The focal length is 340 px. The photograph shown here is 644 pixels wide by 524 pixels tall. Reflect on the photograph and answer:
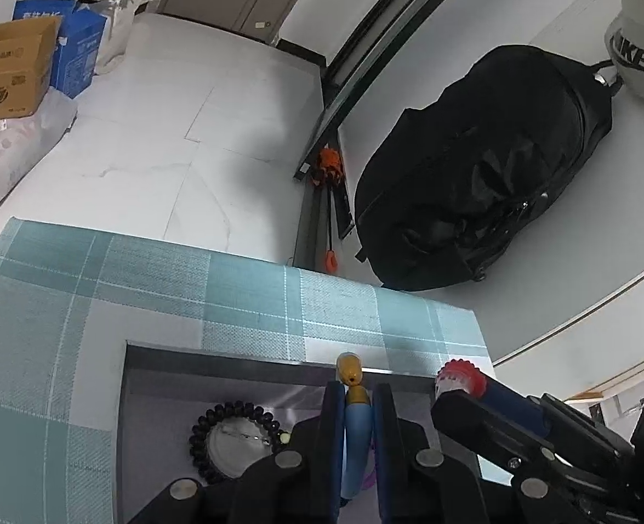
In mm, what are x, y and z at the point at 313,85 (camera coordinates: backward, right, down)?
(-1748, -71, -1010)

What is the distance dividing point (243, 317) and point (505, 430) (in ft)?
0.55

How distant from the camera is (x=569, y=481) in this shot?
0.233 feet

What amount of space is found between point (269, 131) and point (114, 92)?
2.045ft

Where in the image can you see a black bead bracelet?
(233, 441)

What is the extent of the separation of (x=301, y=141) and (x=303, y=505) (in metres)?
1.32

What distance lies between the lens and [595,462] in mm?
105

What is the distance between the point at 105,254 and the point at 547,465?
0.25 m

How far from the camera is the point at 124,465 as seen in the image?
0.398 ft

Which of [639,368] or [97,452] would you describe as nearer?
[97,452]

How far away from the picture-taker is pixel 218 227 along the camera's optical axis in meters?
0.81

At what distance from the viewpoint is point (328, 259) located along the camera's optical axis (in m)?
0.89

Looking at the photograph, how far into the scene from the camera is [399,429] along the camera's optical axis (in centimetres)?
8.5

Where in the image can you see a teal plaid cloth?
[55, 366]

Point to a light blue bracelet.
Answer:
(356, 441)

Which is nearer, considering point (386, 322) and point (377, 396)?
point (377, 396)

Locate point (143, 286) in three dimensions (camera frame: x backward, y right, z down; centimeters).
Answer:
(-19.0, -11.2, 1.1)

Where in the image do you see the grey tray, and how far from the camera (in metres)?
(158,376), 0.133 metres

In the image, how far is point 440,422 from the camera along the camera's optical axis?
11.2cm

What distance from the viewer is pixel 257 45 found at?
180.9 centimetres

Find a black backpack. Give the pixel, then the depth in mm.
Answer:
(482, 168), 373 mm

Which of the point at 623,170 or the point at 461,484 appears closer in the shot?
the point at 461,484
